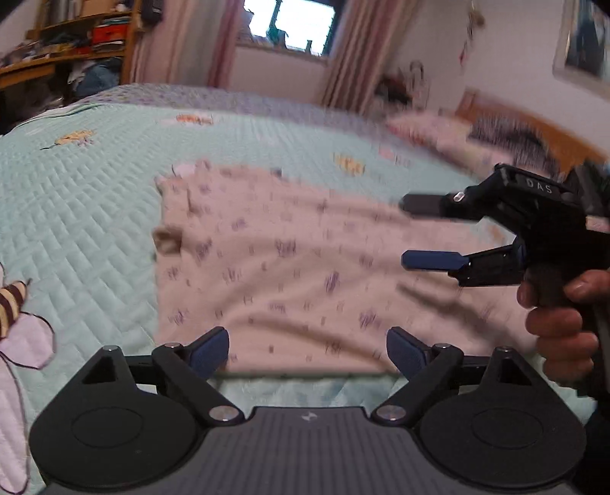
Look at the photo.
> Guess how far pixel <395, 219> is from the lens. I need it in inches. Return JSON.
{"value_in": 14.4}
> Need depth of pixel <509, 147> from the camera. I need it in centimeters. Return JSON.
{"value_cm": 99.9}
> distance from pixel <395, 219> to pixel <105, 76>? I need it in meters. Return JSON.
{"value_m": 2.369}
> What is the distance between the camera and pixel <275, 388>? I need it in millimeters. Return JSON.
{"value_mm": 163}
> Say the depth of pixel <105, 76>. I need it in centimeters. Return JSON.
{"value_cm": 137.9}
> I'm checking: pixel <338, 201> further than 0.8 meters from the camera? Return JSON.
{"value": false}
